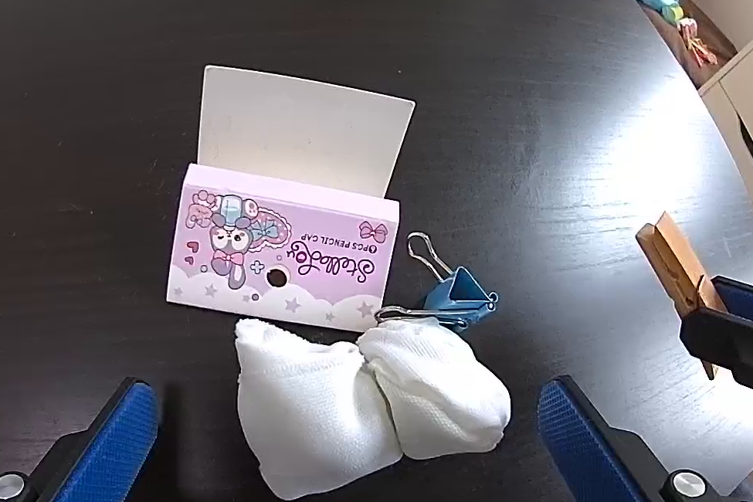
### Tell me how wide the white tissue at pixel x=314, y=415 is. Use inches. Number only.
1.3

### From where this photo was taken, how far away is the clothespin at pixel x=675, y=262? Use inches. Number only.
4.9

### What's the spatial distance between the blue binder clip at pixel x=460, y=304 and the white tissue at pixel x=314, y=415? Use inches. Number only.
2.1

